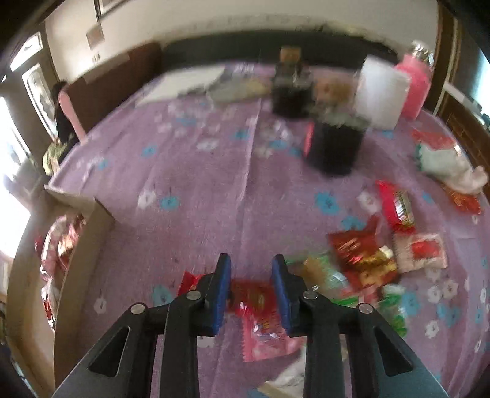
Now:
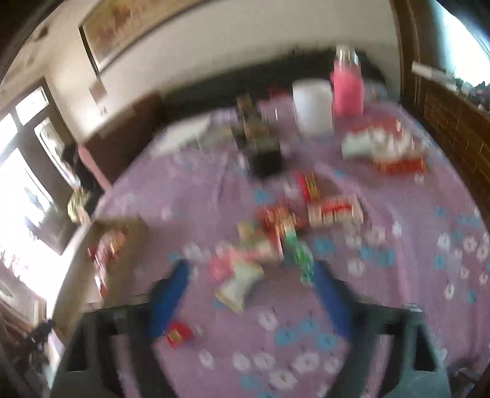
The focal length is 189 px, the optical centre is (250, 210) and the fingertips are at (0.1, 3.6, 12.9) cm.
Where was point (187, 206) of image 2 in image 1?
[187, 189]
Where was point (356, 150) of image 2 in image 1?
[437, 169]
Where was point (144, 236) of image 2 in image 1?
[106, 237]
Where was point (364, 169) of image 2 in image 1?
[440, 195]
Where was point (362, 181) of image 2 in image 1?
[442, 212]
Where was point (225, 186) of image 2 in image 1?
[258, 166]
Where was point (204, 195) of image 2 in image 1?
[220, 175]
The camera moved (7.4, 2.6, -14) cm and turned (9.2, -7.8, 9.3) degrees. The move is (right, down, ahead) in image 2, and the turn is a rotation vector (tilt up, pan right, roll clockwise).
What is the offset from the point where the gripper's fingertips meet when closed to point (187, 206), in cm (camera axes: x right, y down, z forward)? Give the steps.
Match in image 1: (187, 189)
Lens distortion: small
With the camera's turn undone = (187, 189) rotated by (-9.2, 7.8, -9.3) degrees = (214, 228)
Parallax in x = 214 - 187 = 27 px
Pixels from centre = 214 - 250 = -36 px
Depth = (focal length * move right - pixels from centre * move ahead) / parallax = (189 * 7.4 - (-36) * (-14)) / 27 = (1398.6 - 504) / 27 = 894.6 / 27 = 33.1 cm
Right of the camera ~ -11.4 cm
Down from the camera ~ -0.9 cm
From the fingertips = (right, down, depth) - fingertips = (-11.4, -0.9, 33.1) - (0.1, 3.6, 12.9) = (-11.5, -4.5, 20.2) cm
Between the fingers? no
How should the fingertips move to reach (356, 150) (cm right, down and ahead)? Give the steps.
Match in image 1: (437, 169)
Lens distortion: too large to triangulate
Depth ~ 26.3 cm
Right of the camera ~ 17.4 cm
Down from the camera ~ -9.9 cm
From the fingertips = (right, down, depth) - fingertips = (17.4, -9.9, 26.3) - (0.1, 3.6, 12.9) = (17.3, -13.5, 13.4) cm
Between the fingers? no
